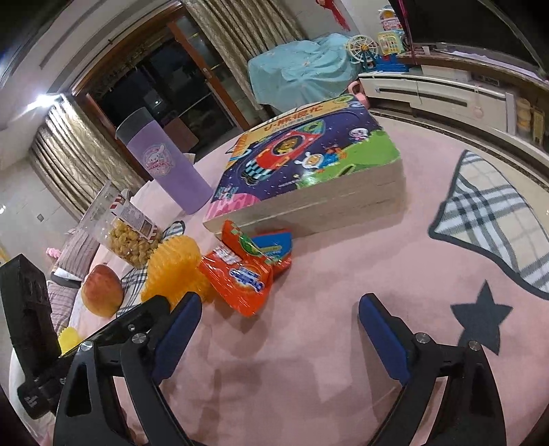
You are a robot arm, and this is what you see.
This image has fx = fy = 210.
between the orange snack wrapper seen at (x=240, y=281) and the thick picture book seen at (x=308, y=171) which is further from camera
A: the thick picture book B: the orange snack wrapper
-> A
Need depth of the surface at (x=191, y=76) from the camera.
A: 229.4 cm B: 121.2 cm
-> A
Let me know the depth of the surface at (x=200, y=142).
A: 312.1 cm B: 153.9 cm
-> A
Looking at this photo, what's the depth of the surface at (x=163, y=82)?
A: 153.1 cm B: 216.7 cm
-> B
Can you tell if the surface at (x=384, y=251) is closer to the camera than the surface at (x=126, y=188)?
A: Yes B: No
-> A
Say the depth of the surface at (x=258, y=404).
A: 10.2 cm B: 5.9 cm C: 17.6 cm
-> A
